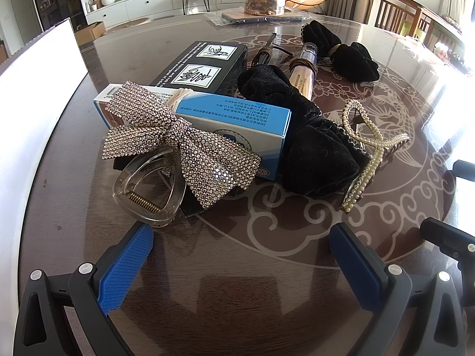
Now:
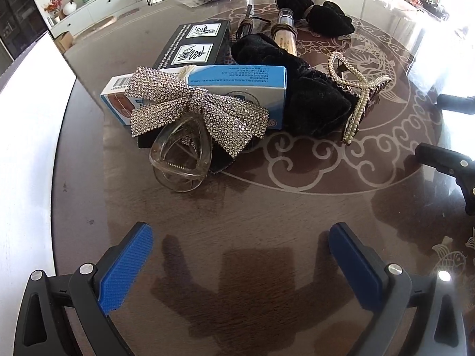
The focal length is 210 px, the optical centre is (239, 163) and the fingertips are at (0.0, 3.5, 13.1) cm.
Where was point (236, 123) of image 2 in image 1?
[215, 169]
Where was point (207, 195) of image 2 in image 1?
[179, 235]
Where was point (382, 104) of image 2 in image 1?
[395, 164]
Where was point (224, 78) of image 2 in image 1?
[217, 112]
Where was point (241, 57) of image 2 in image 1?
[246, 90]
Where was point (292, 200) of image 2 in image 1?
[266, 264]
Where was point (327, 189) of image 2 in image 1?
[310, 259]
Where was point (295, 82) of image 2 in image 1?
[297, 131]
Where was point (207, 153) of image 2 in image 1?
[178, 195]
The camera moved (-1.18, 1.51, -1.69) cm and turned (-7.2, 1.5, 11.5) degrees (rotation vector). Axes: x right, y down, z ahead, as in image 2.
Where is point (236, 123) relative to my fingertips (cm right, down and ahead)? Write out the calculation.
Same point in image 1: (215, 169)
Lens distortion: small
Corrected for the turn = (215, 169) rotated by (7.2, -1.5, -11.5) degrees = (208, 148)
Shift in x = 208 - 236 = -28 px
Pixels from centre = 208 - 239 = -31 px
Depth = (focal length × move right - pixels from centre × move ahead) / shift = (210 × (-1.18) - (-31) × (-1.69)) / (-28) = (-247.8 - 52.39) / (-28) = -300.19 / (-28) = 10.7 cm
Right of the camera = (x - centre x) × depth / focal length = (236 - 239) × 10.7 / 210 = -0.2 cm
Down from the camera = (y - centre y) × depth / focal length = (123 - 163) × 10.7 / 210 = -2.0 cm
From the fingertips = (right, down, depth) - fingertips = (-0.2, -2.0, 10.7) - (0.0, 3.5, 13.1) = (-0.2, -5.5, -2.4) cm
If I closed now, would that point be between the fingertips? no
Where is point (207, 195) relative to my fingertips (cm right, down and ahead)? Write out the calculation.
Same point in image 1: (179, 235)
Lens distortion: too large to triangulate
Depth ≈ 13.4 cm
Right of the camera = (x - centre x) × depth / focal length = (207 - 239) × 13.4 / 210 = -2.0 cm
Down from the camera = (y - centre y) × depth / focal length = (195 - 163) × 13.4 / 210 = 2.0 cm
From the fingertips = (right, down, depth) - fingertips = (-2.0, 2.0, 13.4) - (0.0, 3.5, 13.1) = (-2.0, -1.5, 0.3) cm
If I closed now, would that point be between the fingertips? maybe
